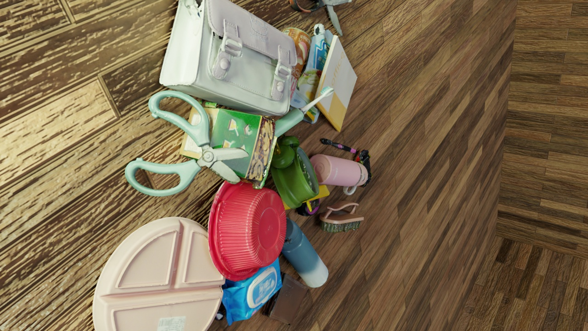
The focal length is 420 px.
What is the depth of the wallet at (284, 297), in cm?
95.3
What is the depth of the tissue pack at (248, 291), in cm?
82.2
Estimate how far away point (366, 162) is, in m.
1.11
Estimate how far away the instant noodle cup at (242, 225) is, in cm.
74.7
